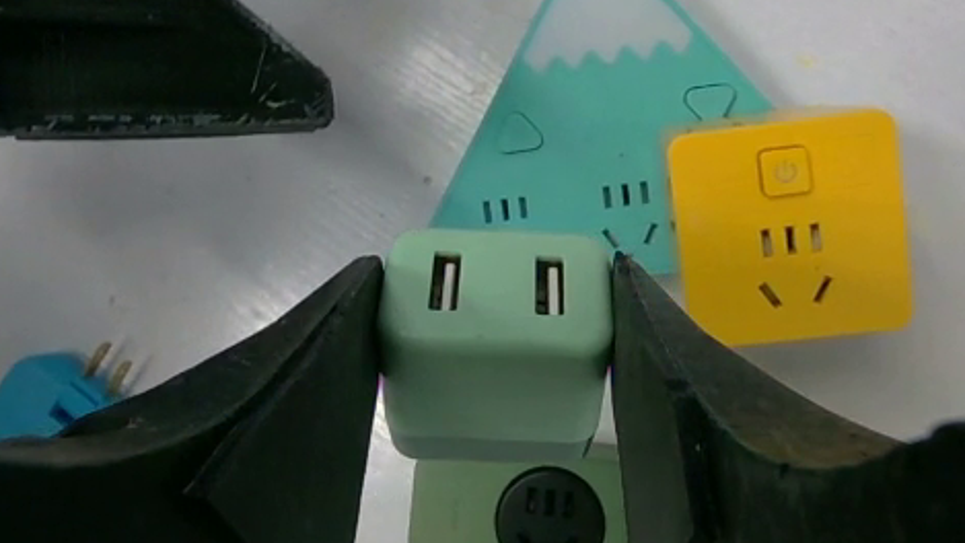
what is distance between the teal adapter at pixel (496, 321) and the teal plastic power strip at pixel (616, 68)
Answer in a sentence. My estimate is 15.7 cm.
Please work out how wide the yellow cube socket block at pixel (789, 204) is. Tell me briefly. 5.9 cm, roughly.
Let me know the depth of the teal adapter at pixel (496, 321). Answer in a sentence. Its depth is about 13.3 cm.
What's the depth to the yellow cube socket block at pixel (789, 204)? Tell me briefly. 21.1 cm, roughly.
